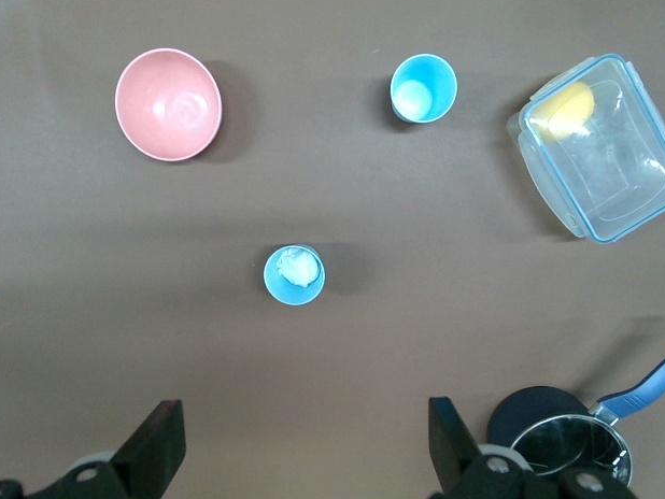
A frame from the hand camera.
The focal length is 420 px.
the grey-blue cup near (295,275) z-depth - 23.5 in
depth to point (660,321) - 23.6 in
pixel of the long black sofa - long black sofa not visible
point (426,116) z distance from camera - 21.4 in
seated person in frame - no
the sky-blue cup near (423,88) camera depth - 21.6 in
